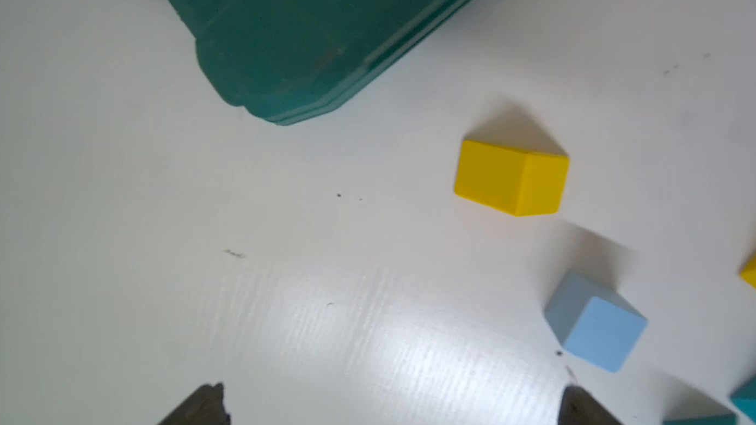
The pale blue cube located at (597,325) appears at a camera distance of 17.0 centimeters.
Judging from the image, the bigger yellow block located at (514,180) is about 5.2 centimeters long.
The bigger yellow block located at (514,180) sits 16.4 centimeters from the camera.
